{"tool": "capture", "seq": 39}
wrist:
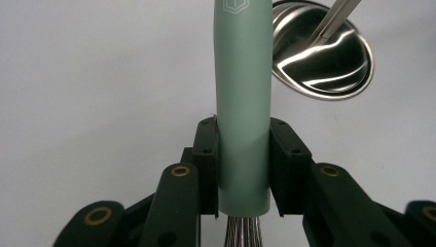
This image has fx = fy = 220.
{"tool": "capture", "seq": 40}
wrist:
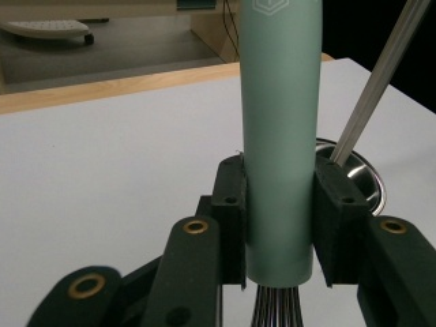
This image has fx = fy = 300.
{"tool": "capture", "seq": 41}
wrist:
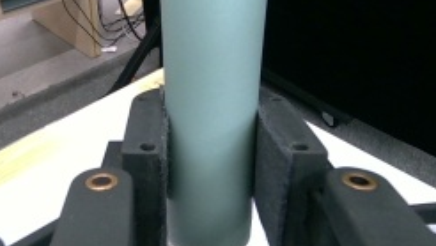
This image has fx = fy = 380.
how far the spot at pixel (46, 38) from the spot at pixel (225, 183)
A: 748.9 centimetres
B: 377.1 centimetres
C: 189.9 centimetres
C
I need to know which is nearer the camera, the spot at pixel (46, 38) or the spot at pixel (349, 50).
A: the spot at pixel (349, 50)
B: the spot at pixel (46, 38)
A
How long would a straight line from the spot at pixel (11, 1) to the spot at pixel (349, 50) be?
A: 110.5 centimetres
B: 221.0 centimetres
A
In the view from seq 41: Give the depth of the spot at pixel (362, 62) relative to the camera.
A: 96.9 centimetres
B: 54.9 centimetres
A
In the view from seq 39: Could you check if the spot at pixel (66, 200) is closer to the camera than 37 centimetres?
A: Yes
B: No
A
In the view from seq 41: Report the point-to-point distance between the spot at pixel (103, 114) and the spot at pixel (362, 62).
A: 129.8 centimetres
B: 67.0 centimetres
B
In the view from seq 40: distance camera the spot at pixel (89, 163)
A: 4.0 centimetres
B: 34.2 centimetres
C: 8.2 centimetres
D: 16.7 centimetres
B
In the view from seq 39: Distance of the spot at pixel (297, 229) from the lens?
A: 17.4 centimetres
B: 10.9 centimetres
A
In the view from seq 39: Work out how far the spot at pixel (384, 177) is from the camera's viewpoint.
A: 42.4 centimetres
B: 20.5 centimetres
B
